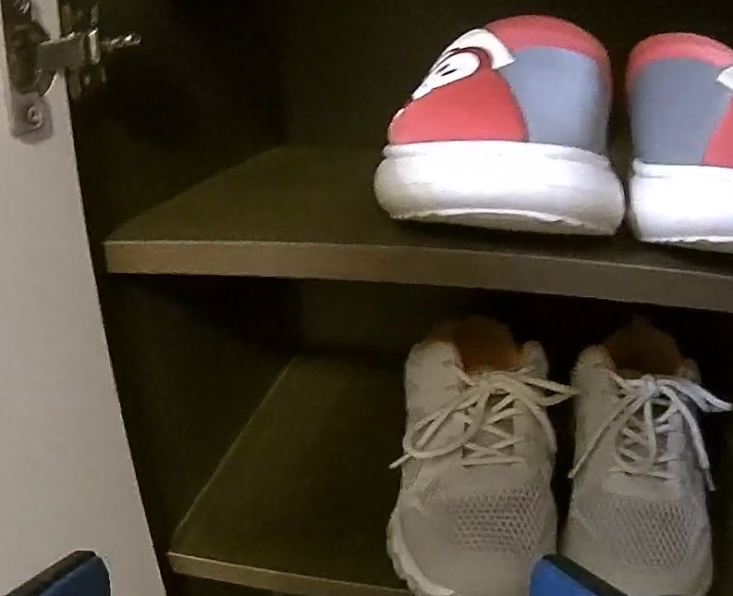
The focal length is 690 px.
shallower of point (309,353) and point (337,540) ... Point (337,540)
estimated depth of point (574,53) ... 31.5 cm
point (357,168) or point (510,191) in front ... Point (510,191)
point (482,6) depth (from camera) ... 48.0 cm
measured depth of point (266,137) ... 51.2 cm
